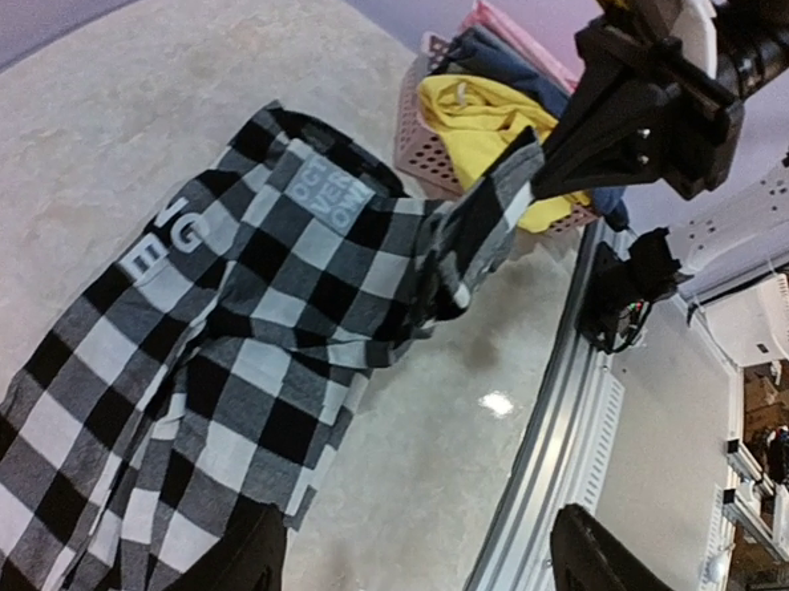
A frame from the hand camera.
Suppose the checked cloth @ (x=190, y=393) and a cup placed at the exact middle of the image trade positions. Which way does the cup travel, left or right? left
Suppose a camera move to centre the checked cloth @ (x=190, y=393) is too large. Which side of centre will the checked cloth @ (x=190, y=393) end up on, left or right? right
